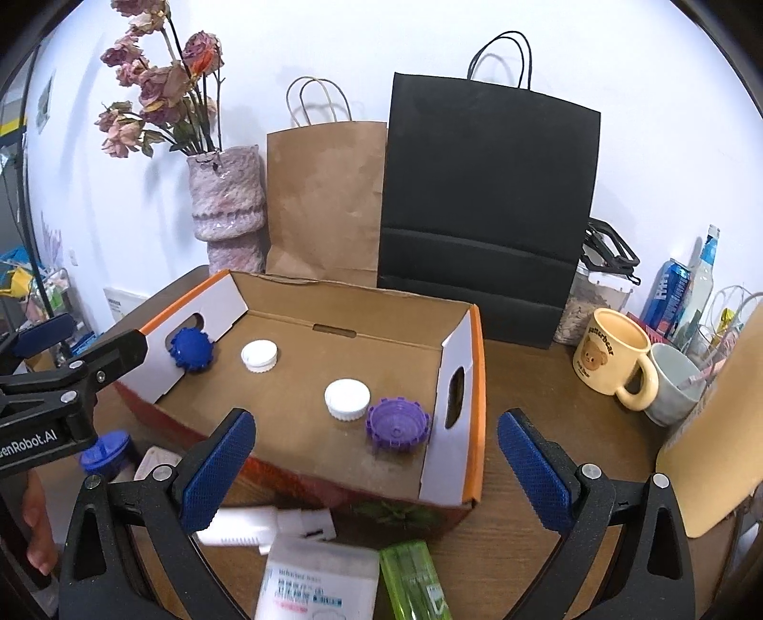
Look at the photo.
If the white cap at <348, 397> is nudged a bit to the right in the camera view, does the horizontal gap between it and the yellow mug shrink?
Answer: Yes
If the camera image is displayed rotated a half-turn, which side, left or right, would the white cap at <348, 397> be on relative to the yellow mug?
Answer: Right
